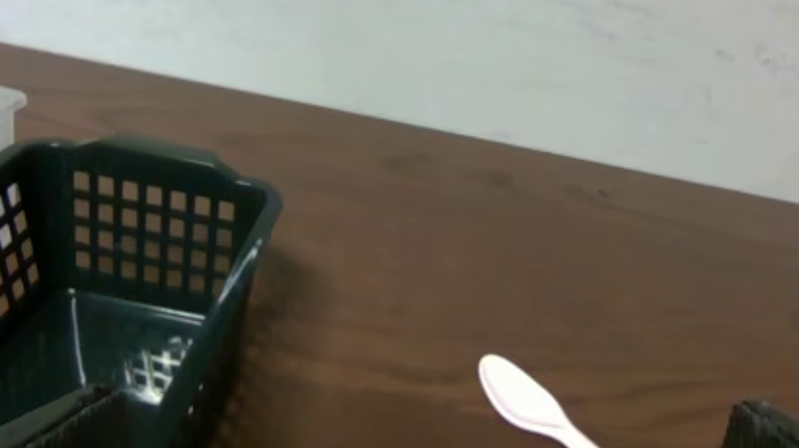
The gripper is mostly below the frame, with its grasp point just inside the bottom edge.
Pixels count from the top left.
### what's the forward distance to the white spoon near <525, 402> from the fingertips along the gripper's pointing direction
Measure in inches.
About 7.3in.

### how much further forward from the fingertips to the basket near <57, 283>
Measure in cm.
About 20.5cm.

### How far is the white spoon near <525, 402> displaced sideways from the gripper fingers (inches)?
Right 2.1in.

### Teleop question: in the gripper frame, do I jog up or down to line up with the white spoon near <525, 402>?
Down.

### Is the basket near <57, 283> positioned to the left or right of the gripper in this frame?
Left.

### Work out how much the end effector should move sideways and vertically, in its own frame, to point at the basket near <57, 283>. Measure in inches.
Left 7.4in, down 3.8in.

